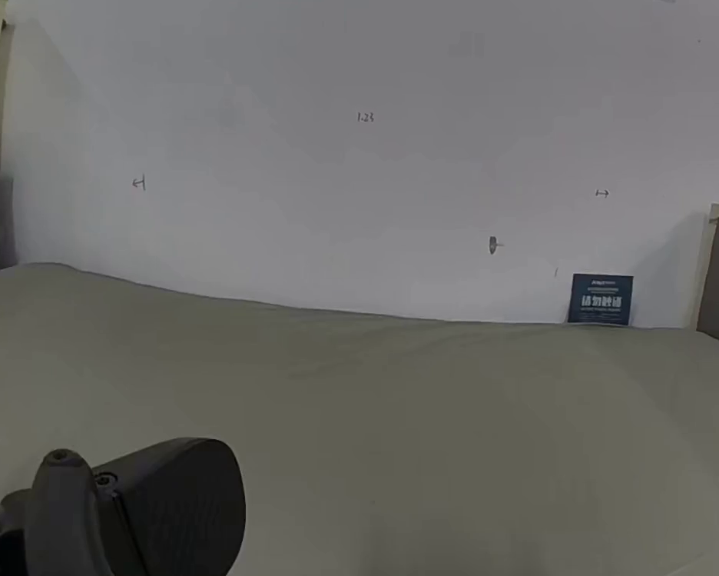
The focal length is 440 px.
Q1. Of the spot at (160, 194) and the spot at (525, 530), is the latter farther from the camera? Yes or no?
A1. No.

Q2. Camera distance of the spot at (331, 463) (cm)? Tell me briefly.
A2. About 53.4 cm.

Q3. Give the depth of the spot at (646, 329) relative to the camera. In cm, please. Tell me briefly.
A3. 91.3 cm, roughly.

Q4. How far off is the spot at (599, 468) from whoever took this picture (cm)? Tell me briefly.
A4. Roughly 47.8 cm.

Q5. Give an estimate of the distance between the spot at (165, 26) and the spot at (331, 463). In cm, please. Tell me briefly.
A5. approx 112.6 cm

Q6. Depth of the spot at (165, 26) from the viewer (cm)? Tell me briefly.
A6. Close to 99.6 cm.

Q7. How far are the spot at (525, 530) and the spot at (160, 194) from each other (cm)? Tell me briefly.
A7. That's roughly 113.4 cm.

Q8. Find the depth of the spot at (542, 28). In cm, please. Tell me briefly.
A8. Looks like 85.1 cm.

